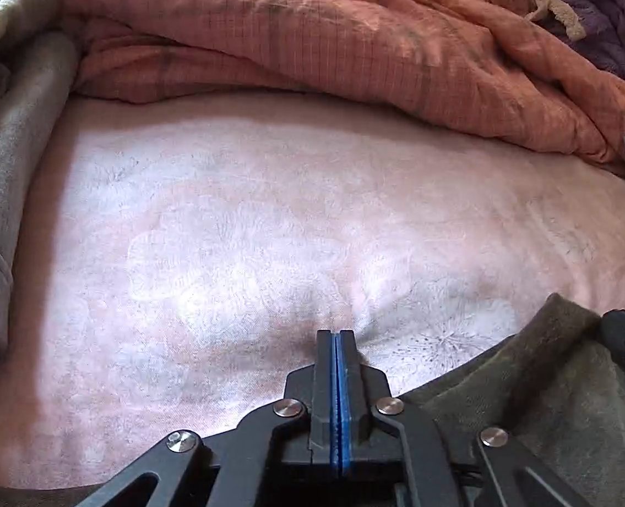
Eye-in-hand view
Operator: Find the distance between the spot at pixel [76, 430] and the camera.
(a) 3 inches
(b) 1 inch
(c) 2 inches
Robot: (a)
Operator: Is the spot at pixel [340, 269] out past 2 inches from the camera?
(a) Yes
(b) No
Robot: (a)
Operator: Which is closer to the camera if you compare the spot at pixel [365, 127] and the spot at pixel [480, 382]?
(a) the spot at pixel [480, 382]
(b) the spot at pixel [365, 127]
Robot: (a)
